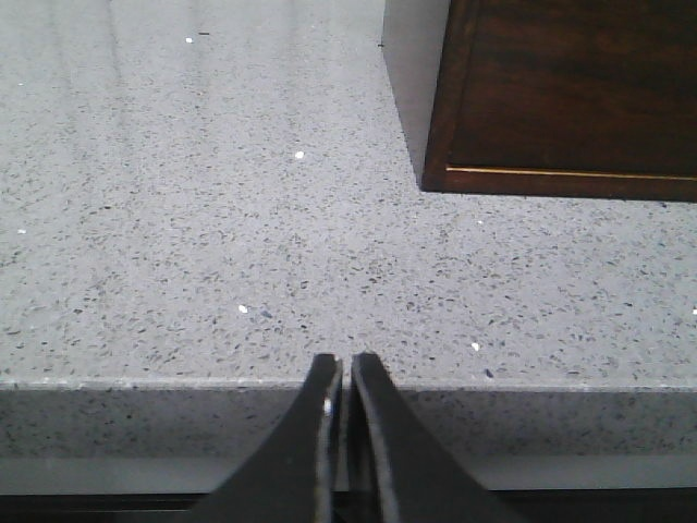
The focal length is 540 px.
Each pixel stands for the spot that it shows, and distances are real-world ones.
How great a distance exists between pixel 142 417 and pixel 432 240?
13.6cm

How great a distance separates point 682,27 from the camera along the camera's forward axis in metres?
0.228

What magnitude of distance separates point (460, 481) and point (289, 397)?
0.113 metres

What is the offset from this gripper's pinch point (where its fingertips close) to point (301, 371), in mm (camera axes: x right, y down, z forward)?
(-15, 10, 62)

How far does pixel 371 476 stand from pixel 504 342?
132 mm

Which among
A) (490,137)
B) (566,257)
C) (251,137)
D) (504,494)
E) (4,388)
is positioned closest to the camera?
(4,388)

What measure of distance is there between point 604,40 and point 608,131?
0.045 m

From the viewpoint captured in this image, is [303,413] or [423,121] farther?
[423,121]

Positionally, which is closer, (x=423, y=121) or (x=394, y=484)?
(x=394, y=484)

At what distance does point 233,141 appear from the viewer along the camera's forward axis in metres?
0.306

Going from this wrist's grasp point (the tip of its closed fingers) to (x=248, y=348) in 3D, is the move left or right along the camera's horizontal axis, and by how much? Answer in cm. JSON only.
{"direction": "left", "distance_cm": 3.4}

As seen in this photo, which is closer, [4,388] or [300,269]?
[4,388]

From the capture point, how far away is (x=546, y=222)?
0.844 ft

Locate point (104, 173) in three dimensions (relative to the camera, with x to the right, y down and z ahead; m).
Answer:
(-0.122, -0.033, 0.269)

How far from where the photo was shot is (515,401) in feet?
0.590

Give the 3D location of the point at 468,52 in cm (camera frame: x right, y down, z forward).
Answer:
(5.1, -8.0, 23.2)

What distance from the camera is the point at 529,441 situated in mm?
191

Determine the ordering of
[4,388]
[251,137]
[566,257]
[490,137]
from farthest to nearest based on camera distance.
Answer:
[251,137]
[490,137]
[566,257]
[4,388]

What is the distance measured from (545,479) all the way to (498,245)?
0.095 meters

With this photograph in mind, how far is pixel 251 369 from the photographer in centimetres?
17.7

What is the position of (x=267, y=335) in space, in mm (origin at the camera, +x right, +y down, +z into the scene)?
(-29, 34, 190)

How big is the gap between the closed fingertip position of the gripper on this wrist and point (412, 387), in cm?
6.5

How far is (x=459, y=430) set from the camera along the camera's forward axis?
186 millimetres

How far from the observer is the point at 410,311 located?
204mm

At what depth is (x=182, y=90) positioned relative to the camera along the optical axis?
0.359 meters

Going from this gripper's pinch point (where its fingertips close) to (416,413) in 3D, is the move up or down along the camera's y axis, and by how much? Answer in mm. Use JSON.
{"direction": "down", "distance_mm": 25}

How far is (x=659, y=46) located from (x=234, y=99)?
0.241 metres
